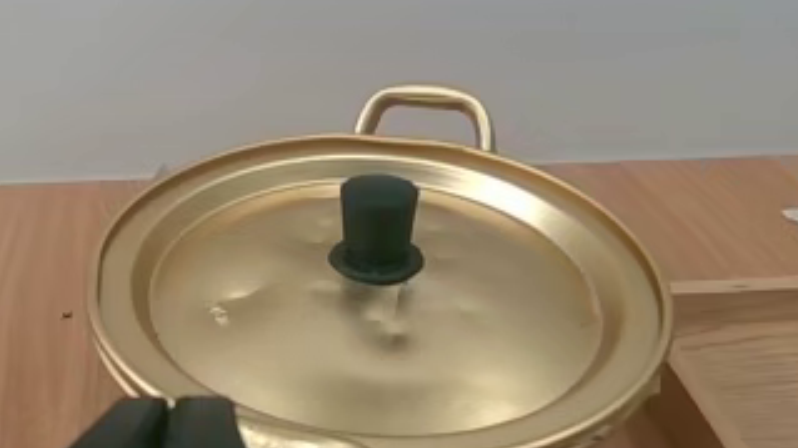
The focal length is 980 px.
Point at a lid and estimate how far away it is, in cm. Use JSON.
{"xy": [429, 301], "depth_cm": 26.8}
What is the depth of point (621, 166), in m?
0.511
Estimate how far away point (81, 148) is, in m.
0.487
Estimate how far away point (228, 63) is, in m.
0.470
